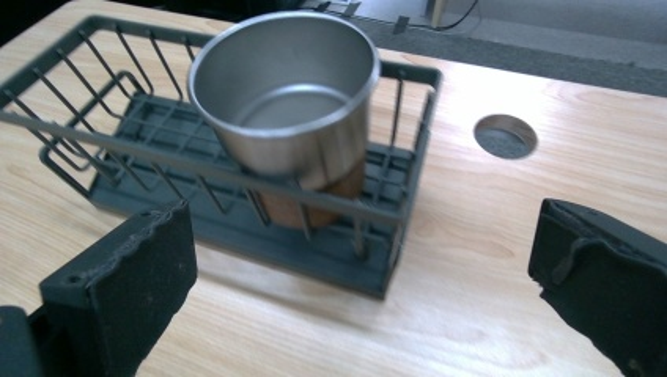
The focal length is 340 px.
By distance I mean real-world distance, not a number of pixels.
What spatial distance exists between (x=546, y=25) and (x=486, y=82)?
1409 mm

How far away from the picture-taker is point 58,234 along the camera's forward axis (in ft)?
0.83

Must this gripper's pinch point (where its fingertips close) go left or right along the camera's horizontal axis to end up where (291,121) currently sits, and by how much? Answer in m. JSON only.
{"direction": "left", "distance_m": 0.030}

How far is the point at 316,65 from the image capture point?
0.18 meters

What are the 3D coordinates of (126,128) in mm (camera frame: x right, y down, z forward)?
(-159, -46, 262)

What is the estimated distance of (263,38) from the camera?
16.6 centimetres

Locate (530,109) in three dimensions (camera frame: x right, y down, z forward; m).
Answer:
(0.171, -0.068, 0.293)

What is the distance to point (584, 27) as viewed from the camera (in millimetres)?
1361

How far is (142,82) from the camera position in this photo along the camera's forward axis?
1.151 ft

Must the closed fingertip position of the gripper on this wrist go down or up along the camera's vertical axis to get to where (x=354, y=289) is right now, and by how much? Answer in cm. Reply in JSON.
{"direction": "down", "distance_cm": 5.7}

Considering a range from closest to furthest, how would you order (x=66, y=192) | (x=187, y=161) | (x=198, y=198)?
(x=187, y=161), (x=198, y=198), (x=66, y=192)

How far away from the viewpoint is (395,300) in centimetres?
21.2

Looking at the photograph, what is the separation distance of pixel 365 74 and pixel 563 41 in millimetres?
1555

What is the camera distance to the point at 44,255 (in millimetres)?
245

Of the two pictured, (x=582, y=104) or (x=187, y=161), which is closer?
(x=187, y=161)

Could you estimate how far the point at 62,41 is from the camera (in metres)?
0.21

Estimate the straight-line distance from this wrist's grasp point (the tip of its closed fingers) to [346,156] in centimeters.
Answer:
4.3

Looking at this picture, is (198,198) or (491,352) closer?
(491,352)

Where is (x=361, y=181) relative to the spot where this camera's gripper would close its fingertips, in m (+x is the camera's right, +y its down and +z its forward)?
(0.006, -0.010, 0.072)

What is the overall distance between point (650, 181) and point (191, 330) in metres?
0.33

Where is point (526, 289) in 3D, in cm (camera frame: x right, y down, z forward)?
(12.0, 6.3, 21.1)

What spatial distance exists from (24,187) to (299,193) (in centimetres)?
27.7

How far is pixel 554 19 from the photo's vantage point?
1403 millimetres

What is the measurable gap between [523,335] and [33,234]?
0.34 metres

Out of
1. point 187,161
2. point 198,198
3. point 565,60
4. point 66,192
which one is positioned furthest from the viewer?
point 565,60

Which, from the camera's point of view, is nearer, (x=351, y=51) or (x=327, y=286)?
(x=351, y=51)

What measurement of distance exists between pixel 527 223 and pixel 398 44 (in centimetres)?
130.8
